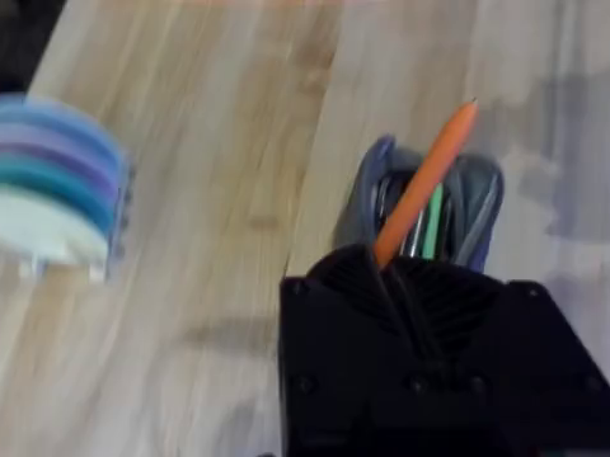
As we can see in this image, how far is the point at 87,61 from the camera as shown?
495 millimetres

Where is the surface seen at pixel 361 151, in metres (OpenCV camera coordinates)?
(0.055, -0.076, 0.465)

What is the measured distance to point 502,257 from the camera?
0.43 metres

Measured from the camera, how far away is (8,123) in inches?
13.99

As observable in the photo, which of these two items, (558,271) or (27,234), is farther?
(558,271)

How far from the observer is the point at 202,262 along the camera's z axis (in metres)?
0.43

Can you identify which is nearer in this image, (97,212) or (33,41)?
(97,212)

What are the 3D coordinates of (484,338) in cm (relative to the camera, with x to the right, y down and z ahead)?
(5.3, 3.3, 14.1)

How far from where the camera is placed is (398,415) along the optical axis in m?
0.11

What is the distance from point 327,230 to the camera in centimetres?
44.0

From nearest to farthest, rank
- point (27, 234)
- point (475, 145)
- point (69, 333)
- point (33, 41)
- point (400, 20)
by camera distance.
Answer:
point (27, 234) < point (69, 333) < point (475, 145) < point (400, 20) < point (33, 41)

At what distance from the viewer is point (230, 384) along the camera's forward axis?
0.40 metres

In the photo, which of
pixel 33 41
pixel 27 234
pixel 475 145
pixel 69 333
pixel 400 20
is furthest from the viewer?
pixel 33 41

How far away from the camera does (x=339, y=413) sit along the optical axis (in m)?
0.12

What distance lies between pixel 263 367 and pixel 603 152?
1.248ft

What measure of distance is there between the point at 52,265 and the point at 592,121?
0.54 meters

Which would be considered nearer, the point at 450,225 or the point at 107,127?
the point at 450,225

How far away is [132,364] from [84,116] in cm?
26.4

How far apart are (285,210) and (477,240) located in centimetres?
17.2

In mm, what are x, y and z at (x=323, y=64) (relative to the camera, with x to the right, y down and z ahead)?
(19, -174, 495)

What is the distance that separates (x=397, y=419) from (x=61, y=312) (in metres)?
0.40

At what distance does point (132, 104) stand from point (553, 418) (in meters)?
0.47

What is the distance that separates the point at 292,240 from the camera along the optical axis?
0.44m
